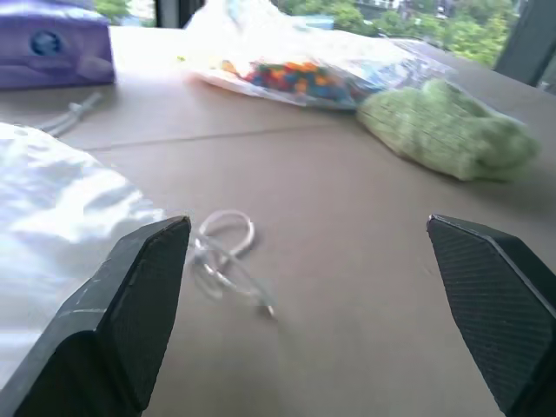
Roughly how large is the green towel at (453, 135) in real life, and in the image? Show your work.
Actual span ≈ 14.8 cm
Edges: (378, 94), (520, 172)
Span in the image = √((520 − 378)² + (172 − 94)²) = 162 px
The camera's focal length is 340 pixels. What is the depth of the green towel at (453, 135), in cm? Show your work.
Depth = focal length × actual span / span in the image = 340 × 14.8 / 162 = 31.1 cm
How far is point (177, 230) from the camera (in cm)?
9.3
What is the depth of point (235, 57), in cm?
38.1
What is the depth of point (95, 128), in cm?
28.0
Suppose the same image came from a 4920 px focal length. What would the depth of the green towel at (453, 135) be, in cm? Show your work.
Depth = focal length × actual span / span in the image = 4920 × 14.8 / 162 = 449.5 cm
